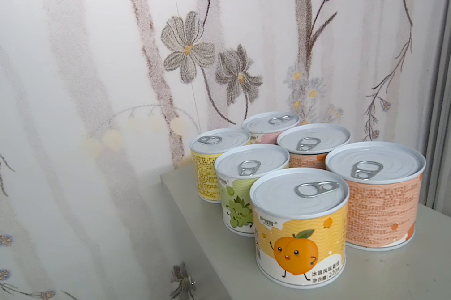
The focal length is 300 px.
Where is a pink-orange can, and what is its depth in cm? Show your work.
Position in the image: (380, 167)
Opposite edges: (375, 141), (375, 250)
Span in pixels = 250 - 141 = 109 px
Real span: about 9.4 cm
Distance from the camera = focal length * real span / span in pixels = 300 * 9.4 / 109 = 25.9 cm
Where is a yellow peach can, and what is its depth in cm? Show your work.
Position in the image: (300, 197)
Opposite edges: (299, 167), (299, 288)
Span in pixels = 288 - 167 = 121 px
Real span: about 9.5 cm
Distance from the camera = focal length * real span / span in pixels = 300 * 9.5 / 121 = 23.6 cm
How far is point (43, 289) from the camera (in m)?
0.556
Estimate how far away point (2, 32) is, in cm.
40.9
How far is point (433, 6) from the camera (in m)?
0.654
